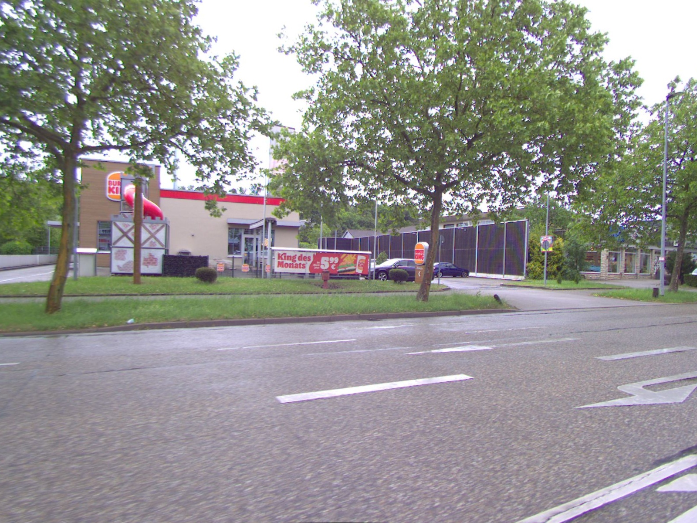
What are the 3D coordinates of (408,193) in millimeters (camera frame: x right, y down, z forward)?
(2946, -3194, 21091)

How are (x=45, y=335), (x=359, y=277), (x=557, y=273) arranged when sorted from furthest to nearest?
(x=557, y=273), (x=359, y=277), (x=45, y=335)

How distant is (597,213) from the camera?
1037 inches

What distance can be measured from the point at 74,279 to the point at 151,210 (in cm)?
604

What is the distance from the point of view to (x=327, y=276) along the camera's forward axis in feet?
73.3

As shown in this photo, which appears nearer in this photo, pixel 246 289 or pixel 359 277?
pixel 246 289

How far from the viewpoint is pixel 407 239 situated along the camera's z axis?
5533 centimetres

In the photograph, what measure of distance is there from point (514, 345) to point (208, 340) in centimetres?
600

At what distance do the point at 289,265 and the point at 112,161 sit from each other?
14.9 metres

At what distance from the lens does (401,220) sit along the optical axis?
18.8m

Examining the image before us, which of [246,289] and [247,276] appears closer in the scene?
[246,289]

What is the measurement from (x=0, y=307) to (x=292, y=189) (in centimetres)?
968

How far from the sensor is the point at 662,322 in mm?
12116

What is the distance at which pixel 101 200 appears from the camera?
27075mm

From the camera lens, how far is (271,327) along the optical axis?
407 inches

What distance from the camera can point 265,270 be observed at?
22910mm

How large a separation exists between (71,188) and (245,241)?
62.6 feet

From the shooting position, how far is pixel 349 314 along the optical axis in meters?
13.0

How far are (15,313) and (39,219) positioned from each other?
17.4 ft

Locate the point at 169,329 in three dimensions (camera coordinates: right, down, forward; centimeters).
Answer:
(-410, 150, 974)

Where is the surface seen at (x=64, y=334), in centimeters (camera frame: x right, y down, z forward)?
(-655, 161, 978)

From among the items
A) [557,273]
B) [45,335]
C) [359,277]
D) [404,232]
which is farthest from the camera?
[404,232]

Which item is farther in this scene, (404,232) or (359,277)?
(404,232)
